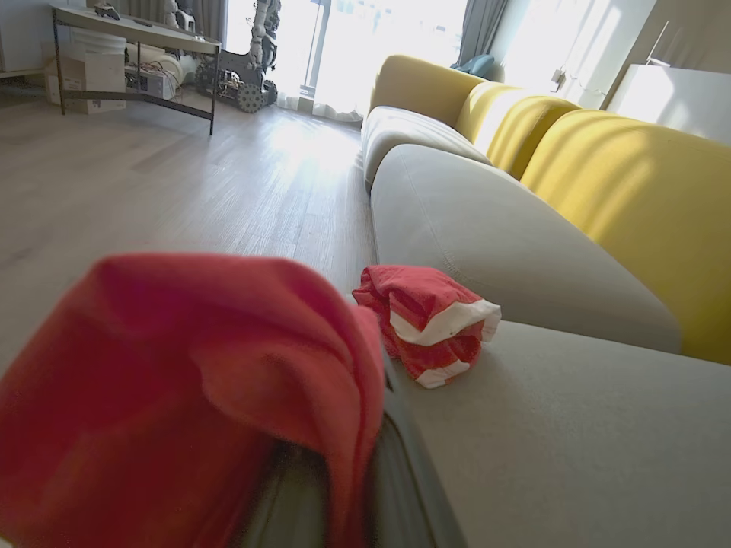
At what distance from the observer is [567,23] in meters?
2.240

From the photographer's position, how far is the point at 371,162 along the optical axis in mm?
1802

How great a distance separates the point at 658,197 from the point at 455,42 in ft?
10.259

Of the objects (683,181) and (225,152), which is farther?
(225,152)

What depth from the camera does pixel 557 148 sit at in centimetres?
143.6

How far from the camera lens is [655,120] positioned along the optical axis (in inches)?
55.98

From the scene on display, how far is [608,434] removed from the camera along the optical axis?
0.386 metres

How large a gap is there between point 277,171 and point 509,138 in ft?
3.733

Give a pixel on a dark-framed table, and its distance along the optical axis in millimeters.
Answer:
(141, 57), 2427 millimeters

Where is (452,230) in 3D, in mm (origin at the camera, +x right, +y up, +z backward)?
(184, 91, -817)

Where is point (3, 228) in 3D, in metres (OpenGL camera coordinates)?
(-0.990, 0.124, -0.960)

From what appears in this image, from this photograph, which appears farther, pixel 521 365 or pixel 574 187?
pixel 574 187

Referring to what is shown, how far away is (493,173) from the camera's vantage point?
1377 mm

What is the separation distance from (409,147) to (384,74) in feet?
4.828

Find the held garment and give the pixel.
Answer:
(179, 380)

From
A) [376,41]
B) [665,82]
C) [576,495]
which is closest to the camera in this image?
[576,495]

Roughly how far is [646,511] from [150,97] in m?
2.652

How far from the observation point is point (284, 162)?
6.934ft

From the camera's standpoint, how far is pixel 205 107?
2698 mm
